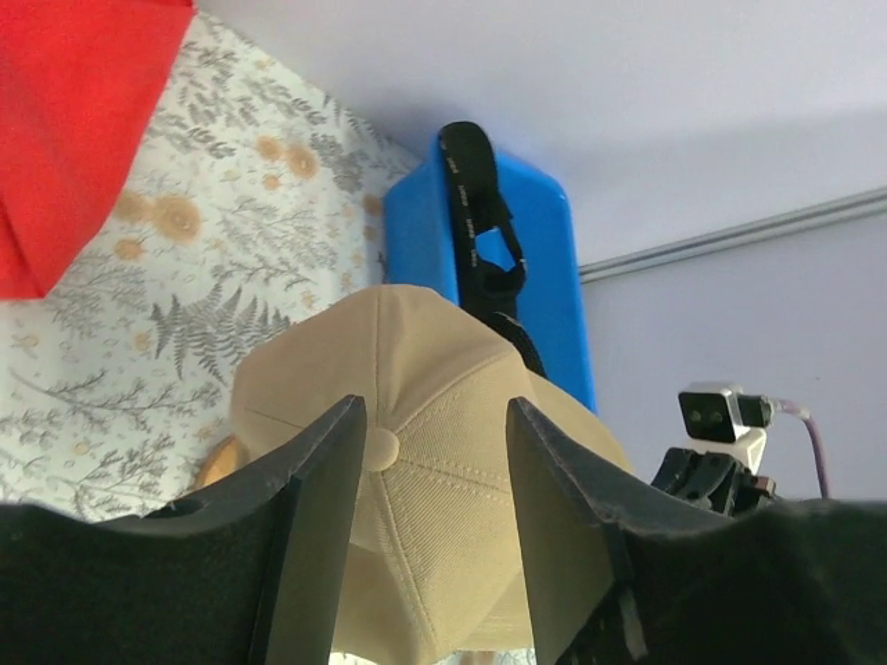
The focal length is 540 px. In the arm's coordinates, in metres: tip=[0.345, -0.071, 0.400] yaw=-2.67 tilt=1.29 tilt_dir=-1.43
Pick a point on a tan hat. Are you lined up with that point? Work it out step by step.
Tan hat: pixel (433, 585)
Going straight down, the gripper lands at: (48, 453)
Error right in the image: about 0.047 m
Error up in the image: about -0.056 m
Image right, in the arm's axes = (cos(yaw), sin(yaw)) = (cos(-2.67), sin(-2.67)) = (-0.891, -0.454)
Image up, in the arm's axes = (-sin(yaw), cos(yaw)) = (0.454, -0.891)
Move = error right * image right + error up * image up = 0.047 * (-0.891, -0.454) + (-0.056) * (0.454, -0.891) = (-0.067, 0.029) m
Target = tip + move = (0.345, -0.071) + (-0.067, 0.029) = (0.278, -0.042) m
Distance to move = sqrt((-0.067)^2 + 0.029^2) = 0.073 m
Lined up (within 0.02 m)? 0.073 >= 0.02, so no
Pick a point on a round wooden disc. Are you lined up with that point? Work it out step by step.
Round wooden disc: pixel (226, 457)
Going straight down, the gripper lands at: (48, 453)
Error right in the image: about 0.129 m
Error up in the image: about 0.002 m
Image right, in the arm's axes = (cos(yaw), sin(yaw)) = (cos(-2.67), sin(-2.67)) = (-0.891, -0.454)
Image up, in the arm's axes = (-sin(yaw), cos(yaw)) = (0.454, -0.891)
Move = error right * image right + error up * image up = 0.129 * (-0.891, -0.454) + 0.002 * (0.454, -0.891) = (-0.114, -0.060) m
Target = tip + move = (0.345, -0.071) + (-0.114, -0.060) = (0.231, -0.131) m
Distance to move = sqrt((-0.114)^2 + (-0.060)^2) = 0.129 m
Lined up (within 0.02 m)? 0.129 >= 0.02, so no
